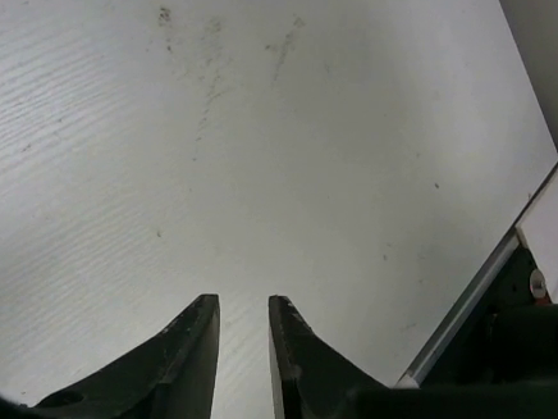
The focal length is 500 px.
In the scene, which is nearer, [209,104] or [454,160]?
[209,104]

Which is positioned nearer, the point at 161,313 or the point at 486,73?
the point at 161,313

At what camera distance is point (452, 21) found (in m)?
0.456

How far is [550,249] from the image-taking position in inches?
19.77

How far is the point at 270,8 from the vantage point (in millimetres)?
319

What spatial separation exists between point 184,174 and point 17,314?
0.105m

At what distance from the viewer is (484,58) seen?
483 millimetres

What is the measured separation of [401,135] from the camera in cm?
38.3

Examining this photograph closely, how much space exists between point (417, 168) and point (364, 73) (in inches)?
3.26

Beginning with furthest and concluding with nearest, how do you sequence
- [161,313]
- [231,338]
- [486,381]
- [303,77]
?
1. [486,381]
2. [303,77]
3. [231,338]
4. [161,313]

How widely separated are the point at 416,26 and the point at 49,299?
1.150 ft

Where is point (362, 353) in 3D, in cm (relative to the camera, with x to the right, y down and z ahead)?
(5.5, 9.4, 32.2)

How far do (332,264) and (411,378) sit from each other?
0.108 m

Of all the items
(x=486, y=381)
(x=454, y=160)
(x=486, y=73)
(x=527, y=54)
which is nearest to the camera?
(x=486, y=381)

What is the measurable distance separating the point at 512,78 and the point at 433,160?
178 millimetres

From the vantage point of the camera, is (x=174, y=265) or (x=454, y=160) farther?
(x=454, y=160)

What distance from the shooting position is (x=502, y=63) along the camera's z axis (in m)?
0.506

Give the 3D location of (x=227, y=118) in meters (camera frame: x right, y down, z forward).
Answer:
(-0.029, -0.050, 0.283)

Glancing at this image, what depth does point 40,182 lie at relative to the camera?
21.3cm

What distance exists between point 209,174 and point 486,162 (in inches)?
11.58

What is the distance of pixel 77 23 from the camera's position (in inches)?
9.33

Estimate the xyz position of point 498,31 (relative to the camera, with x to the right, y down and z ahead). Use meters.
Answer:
(0.214, -0.173, 0.510)

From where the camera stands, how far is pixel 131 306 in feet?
0.751
